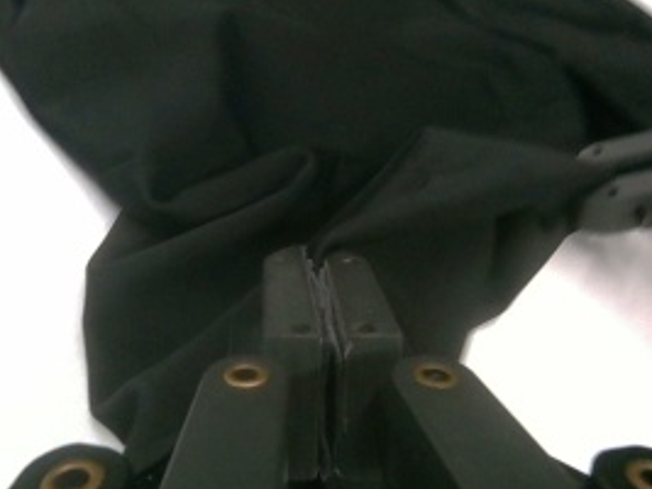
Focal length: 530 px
Could you estimate how far the spot at pixel x=42, y=174 is from the camera?
[1] 8.9 cm [2] 4.2 cm [3] 13.0 cm [4] 6.1 cm
Answer: [3]
How far does the spot at pixel x=616, y=350 sit from the spot at pixel x=431, y=399?
[1] 15.2 cm [2] 3.7 cm [3] 7.5 cm [4] 30.8 cm
Answer: [1]
Calculate the distance from the spot at pixel x=59, y=370 to the spot at pixel x=599, y=409.
[1] 30.2 cm [2] 4.4 cm [3] 8.3 cm [4] 15.9 cm
Answer: [4]
Which would the camera see as farther away: the spot at pixel x=133, y=233 or the spot at pixel x=421, y=74?
[1] the spot at pixel x=421, y=74 [2] the spot at pixel x=133, y=233
Answer: [1]
Is the spot at pixel x=599, y=409 or is the spot at pixel x=431, y=399 the farther one from the camera?
[1] the spot at pixel x=599, y=409 [2] the spot at pixel x=431, y=399
Answer: [1]
What's the depth to the spot at pixel x=59, y=370?
[1] 47.3 cm [2] 5.1 cm [3] 10.8 cm [4] 22.6 cm
Answer: [3]
Camera distance of the spot at pixel x=616, y=350?
[1] 19.3 cm [2] 42.3 cm [3] 8.8 cm [4] 4.0 cm
Answer: [1]
What is the true 3D distance from the spot at pixel x=133, y=233 to the spot at pixel x=421, y=74?
[1] 8.8 cm [2] 14.7 cm
Answer: [2]
